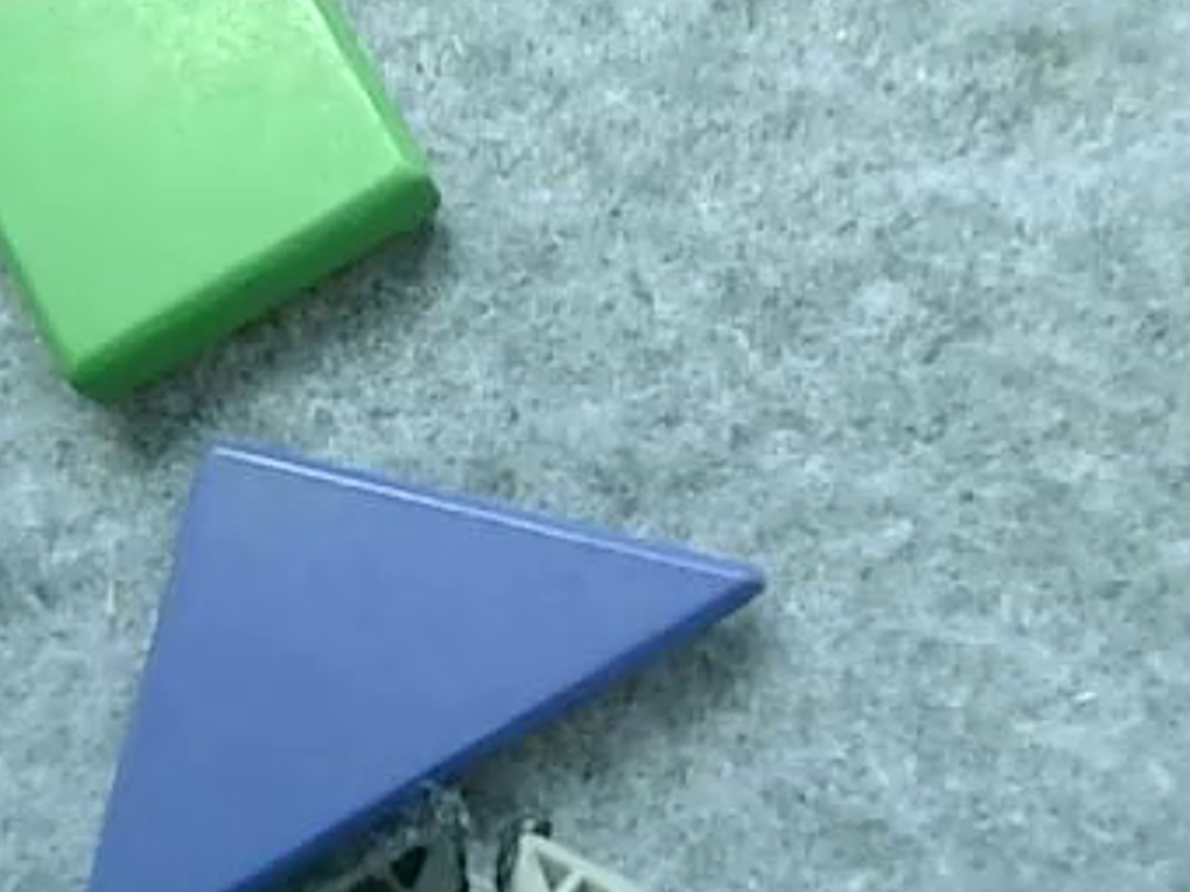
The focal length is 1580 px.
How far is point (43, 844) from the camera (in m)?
0.138
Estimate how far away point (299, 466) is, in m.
0.130
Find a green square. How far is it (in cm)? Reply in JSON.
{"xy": [176, 134], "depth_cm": 13.4}
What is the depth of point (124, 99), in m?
0.135
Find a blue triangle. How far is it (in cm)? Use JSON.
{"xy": [362, 631], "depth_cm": 12.7}
